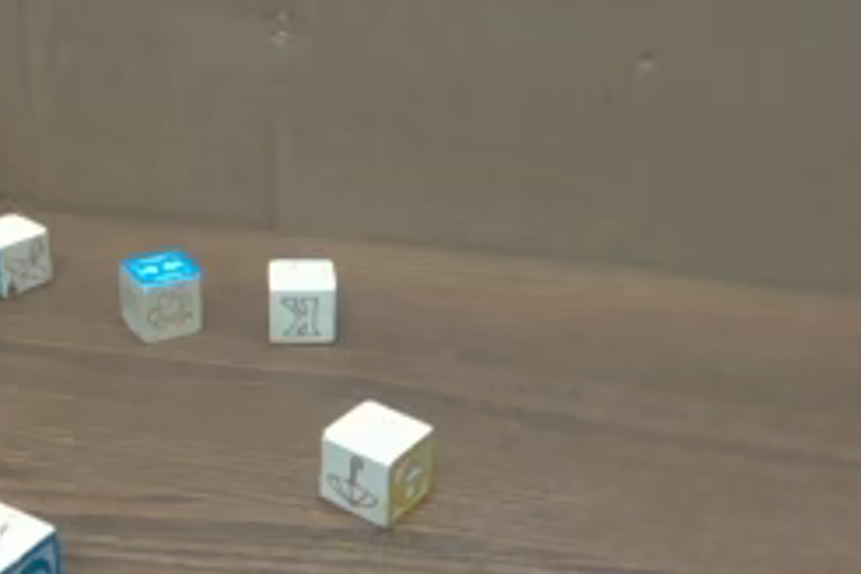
What does the white cube seen at (372, 442) measure across? Measure in cm. Roughly is fine.
4 cm

depth of the white cube seen at (372, 442)
Measure in cm. Roughly is fine.
41 cm

